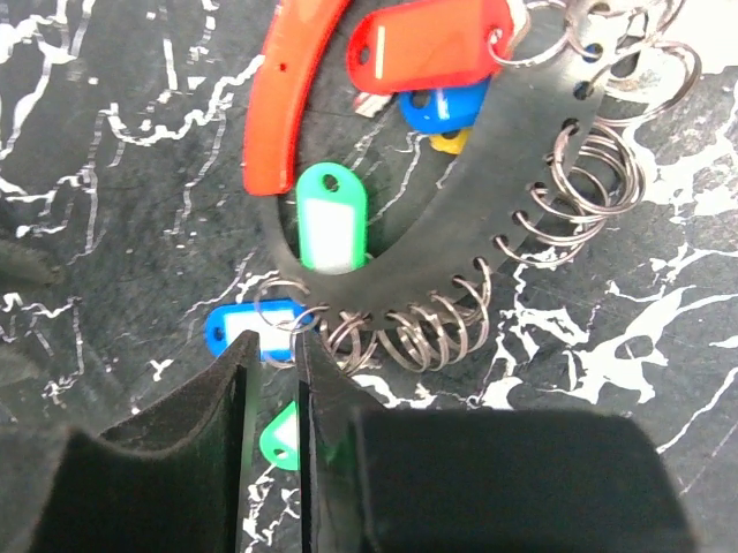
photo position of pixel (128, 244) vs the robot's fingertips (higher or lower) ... higher
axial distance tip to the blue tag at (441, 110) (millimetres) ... 40
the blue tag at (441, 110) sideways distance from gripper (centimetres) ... right by 4.7
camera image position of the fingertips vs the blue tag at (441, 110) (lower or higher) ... lower
